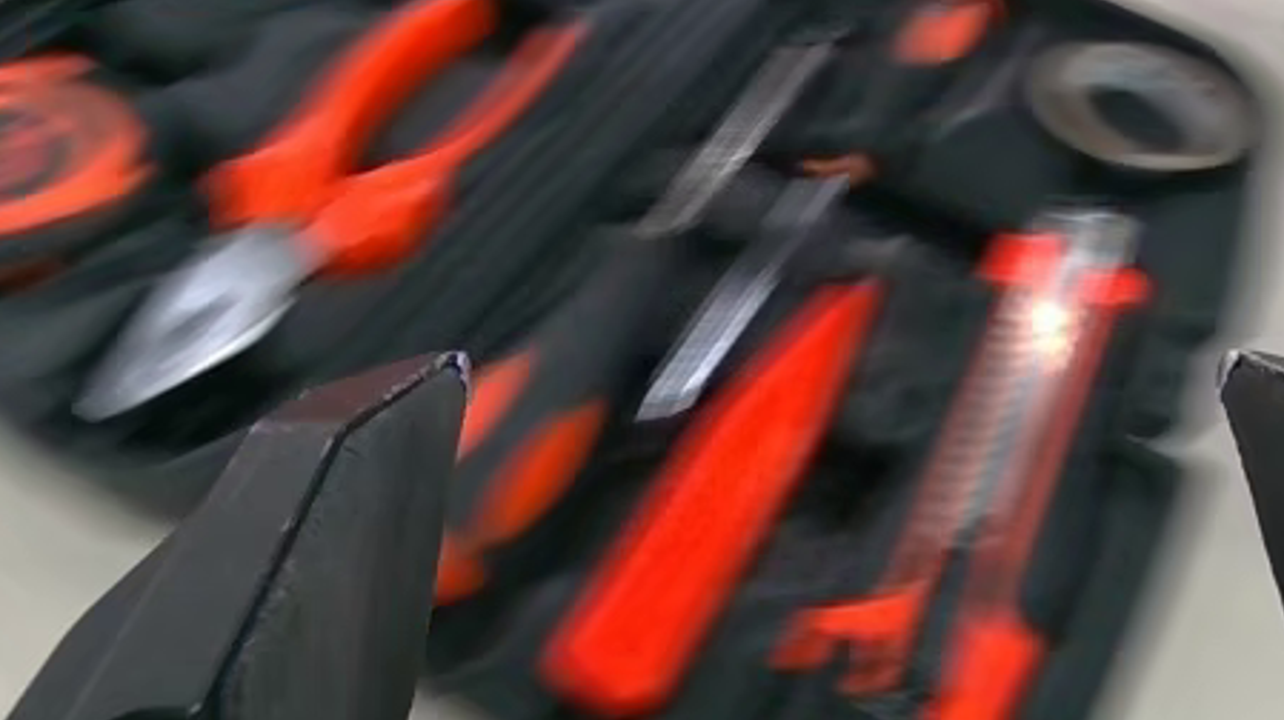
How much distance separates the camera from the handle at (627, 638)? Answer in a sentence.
The depth of the handle at (627, 638) is 18.9 cm.
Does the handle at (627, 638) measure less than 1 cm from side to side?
no
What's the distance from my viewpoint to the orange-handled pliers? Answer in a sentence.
As far as I can tell, the orange-handled pliers are 24.0 cm from the camera.
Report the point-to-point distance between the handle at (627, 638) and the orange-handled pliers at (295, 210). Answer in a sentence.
The straight-line distance between the handle at (627, 638) and the orange-handled pliers at (295, 210) is 12.1 cm.
